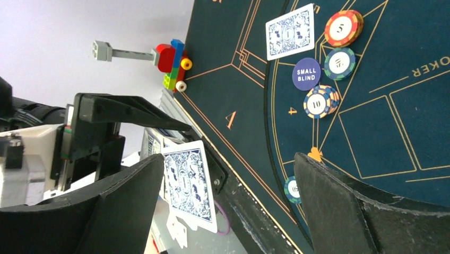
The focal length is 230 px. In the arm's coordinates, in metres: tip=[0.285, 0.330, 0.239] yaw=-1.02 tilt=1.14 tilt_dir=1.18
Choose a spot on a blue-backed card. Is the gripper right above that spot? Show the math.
Blue-backed card: pixel (290, 30)
Going straight down, the gripper lands at: (366, 152)
Gap right in the image: about -0.101 m
Gap up in the image: about 0.183 m
Image right, in the arm's axes = (cos(yaw), sin(yaw)) = (cos(-1.02), sin(-1.02)) = (0.523, -0.852)
Image up, in the arm's axes = (-sin(yaw), cos(yaw)) = (0.852, 0.523)
Move = gap right * image right + gap up * image up = -0.101 * (0.523, -0.852) + 0.183 * (0.852, 0.523) = (0.103, 0.182) m
Target = tip + move = (0.285, 0.330) + (0.103, 0.182) = (0.388, 0.512) m
Distance to move = sqrt(0.103^2 + 0.182^2) = 0.209 m
Lined up (within 0.02 m)? 0.209 >= 0.02, so no
